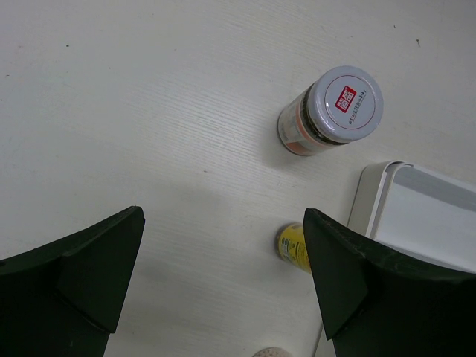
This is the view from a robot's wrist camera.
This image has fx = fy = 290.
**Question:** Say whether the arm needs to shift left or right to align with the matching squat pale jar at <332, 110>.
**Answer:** Right.

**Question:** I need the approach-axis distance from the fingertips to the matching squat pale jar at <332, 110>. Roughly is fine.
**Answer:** 107 mm.

